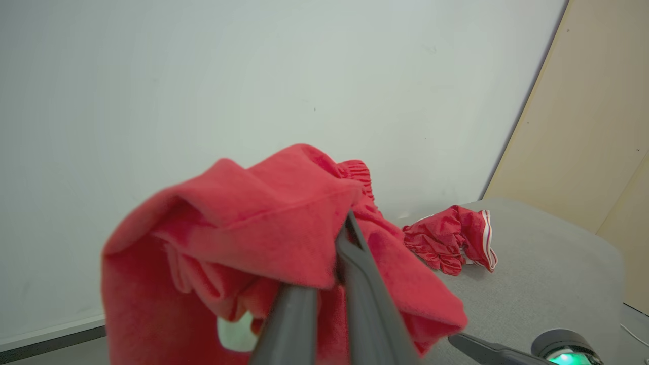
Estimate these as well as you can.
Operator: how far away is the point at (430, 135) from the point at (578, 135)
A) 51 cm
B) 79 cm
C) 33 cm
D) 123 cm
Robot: B) 79 cm
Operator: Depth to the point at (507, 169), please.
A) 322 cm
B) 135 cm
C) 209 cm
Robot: B) 135 cm
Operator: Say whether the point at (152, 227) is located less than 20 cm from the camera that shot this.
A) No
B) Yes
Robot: B) Yes
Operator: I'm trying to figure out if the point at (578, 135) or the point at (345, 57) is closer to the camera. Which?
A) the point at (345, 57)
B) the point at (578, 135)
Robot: A) the point at (345, 57)
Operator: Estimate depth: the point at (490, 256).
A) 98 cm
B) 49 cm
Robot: B) 49 cm
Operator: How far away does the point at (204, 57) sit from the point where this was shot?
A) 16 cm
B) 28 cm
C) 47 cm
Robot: C) 47 cm
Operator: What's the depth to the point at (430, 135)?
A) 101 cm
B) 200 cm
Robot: A) 101 cm
